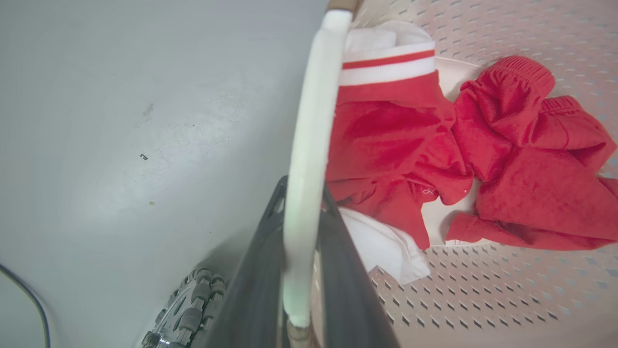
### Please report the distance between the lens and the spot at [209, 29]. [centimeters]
28.7 cm.

